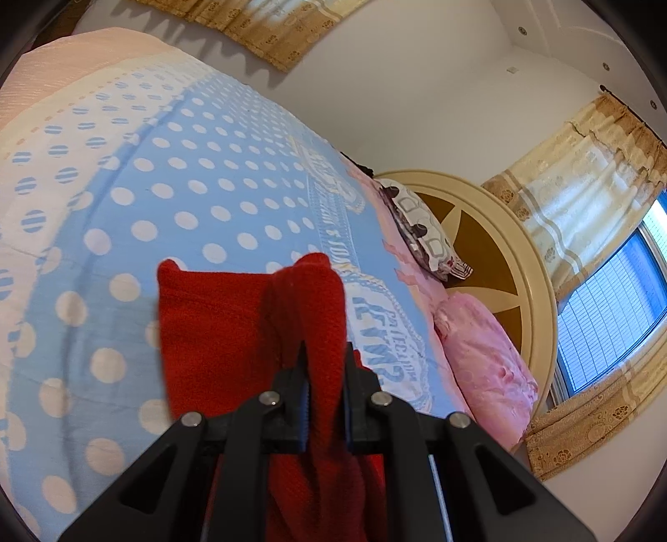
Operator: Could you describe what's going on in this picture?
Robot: A dark gripper is holding a piece of red fabric in front of a bed with a blue polka-dot cover. Pillows lie near a rounded headboard, and patterned yellowish curtains hang on the white walls. The view is tilted, with a window on the right.
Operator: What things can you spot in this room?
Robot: Bed, pillows, headboard, curtains, window, red cloth, black gripper
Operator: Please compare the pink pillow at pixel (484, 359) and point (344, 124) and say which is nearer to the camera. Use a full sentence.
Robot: Between the pink pillow at pixel (484, 359) and point (344, 124), the one closer to the camera is the pink pillow at pixel (484, 359).
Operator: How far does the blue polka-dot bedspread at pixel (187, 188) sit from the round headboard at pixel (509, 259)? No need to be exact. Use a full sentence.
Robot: The segment joining the round headboard at pixel (509, 259) and the blue polka-dot bedspread at pixel (187, 188) has a length of 128 cm.
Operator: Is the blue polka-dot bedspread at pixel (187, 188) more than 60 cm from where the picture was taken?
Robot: Nope
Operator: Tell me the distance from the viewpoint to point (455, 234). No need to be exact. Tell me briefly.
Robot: Point (455, 234) is at a depth of 124 cm.
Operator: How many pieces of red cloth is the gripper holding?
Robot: The gripper is holding one piece of red cloth.
